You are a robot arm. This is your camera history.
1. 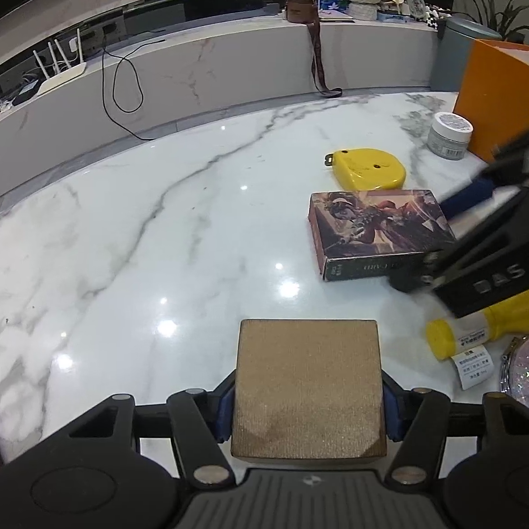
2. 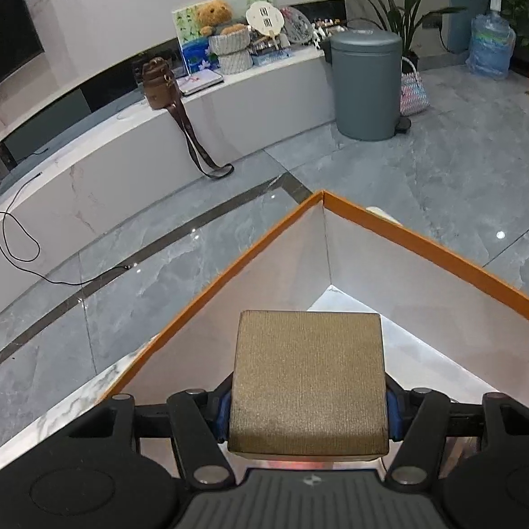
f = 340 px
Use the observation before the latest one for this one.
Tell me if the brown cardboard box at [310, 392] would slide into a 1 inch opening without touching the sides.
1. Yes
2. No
2.
